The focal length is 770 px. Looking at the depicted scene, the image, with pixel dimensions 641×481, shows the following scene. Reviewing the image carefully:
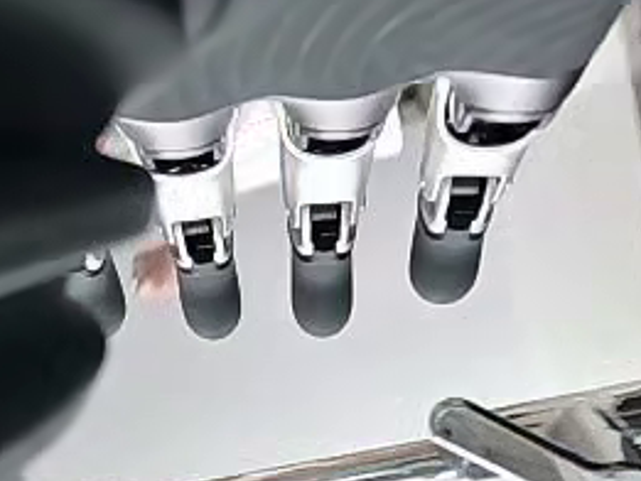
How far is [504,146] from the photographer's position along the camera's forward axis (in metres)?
0.130

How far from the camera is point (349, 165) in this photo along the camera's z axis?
154 millimetres

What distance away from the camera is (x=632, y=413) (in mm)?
363

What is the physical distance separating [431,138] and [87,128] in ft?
0.286

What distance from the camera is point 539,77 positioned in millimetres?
109

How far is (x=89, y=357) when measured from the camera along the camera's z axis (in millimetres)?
73

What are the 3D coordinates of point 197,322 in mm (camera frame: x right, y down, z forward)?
(-29, 19, 177)

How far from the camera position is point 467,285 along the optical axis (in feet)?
0.581

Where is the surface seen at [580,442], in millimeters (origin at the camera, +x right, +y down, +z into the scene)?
(111, 88, 340)

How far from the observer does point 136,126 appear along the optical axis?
0.115 m

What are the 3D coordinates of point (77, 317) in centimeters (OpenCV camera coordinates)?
(-2.4, 0.8, 7.4)

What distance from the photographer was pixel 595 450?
1.091ft

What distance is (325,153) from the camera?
0.149m
